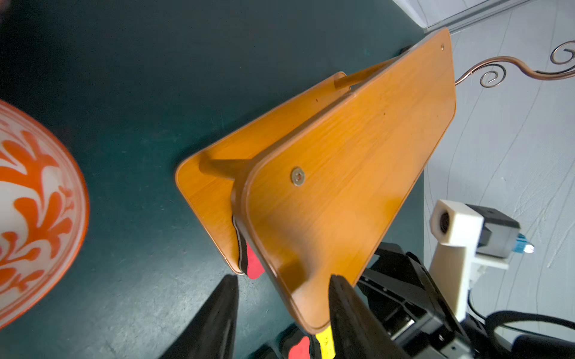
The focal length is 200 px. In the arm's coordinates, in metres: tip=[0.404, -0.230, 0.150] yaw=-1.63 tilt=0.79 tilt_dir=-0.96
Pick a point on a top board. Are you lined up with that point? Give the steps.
Top board: pixel (342, 171)
Where the gripper would land, going straight down: (284, 287)
Gap right in the image ≈ 0.033 m
Gap up in the image ≈ 0.051 m
Image right, in the arm's axes = (cos(yaw), sin(yaw)) = (cos(-1.63), sin(-1.63)) = (-0.059, -0.998)
Image up, in the arm's axes = (-sin(yaw), cos(yaw)) = (0.998, -0.059)
Move = gap right * image right + gap up * image up = 0.033 * (-0.059, -0.998) + 0.051 * (0.998, -0.059) = (0.049, -0.036) m
Goal = tip + move = (0.404, -0.230) + (0.049, -0.036) = (0.453, -0.266) m
Length of the move = sqrt(0.049^2 + (-0.036)^2) = 0.061 m
Lined up (within 0.02 m)? 0.061 >= 0.02, so no
